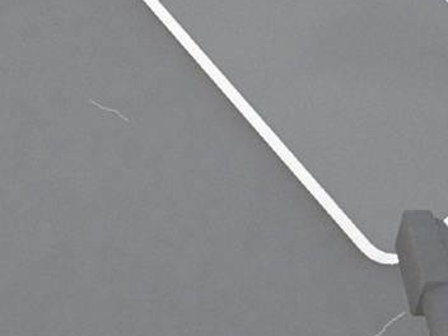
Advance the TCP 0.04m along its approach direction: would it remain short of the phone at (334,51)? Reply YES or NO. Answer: YES
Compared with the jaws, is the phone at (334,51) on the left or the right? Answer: right
